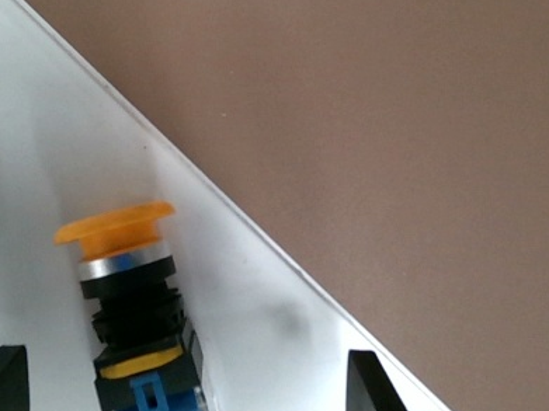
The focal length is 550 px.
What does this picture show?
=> It shows an orange-topped push button with a black body lying on a white surface, next to a plain brown area.
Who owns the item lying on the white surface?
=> The photo can't tell us who owns it.
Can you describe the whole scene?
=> A white surface with a straight diagonal edge fills the lower left, and a plain brown area fills the upper right. A push-button part with an orange cap, a silvery ring and a black body with yellow and blue pieces lies on the white surface. Dark gripper tips poke in at the left and bottom edges.
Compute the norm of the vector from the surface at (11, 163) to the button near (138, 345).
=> roughly 92 mm
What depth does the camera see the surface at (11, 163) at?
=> roughly 196 mm
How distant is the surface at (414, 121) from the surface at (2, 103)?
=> roughly 309 mm
